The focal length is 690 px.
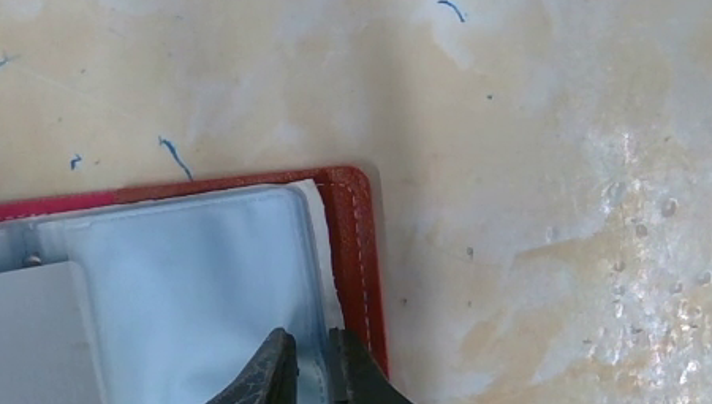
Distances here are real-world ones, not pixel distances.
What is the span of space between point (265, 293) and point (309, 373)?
0.066ft

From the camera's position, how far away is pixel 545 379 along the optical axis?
0.487ft

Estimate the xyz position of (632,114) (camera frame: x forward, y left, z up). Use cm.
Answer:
(14.0, -5.5, 1.7)

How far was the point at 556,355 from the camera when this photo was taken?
5.80 inches

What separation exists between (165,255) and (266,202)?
27mm

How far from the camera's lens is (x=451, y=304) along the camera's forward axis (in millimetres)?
149

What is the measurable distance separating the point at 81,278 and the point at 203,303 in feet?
0.099

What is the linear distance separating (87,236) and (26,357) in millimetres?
31

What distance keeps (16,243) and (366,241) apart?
0.083 m

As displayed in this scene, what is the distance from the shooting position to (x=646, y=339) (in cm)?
14.4

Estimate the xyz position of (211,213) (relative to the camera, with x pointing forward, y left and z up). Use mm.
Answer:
(150, 32, -3)

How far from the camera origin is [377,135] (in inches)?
5.80

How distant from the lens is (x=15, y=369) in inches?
5.94

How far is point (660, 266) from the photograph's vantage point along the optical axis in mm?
142

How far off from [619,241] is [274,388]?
0.079 meters

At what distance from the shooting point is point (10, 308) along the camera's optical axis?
0.494ft

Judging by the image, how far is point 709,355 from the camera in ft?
0.469

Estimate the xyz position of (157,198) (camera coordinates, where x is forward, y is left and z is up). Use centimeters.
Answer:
(15.5, 4.5, 0.1)
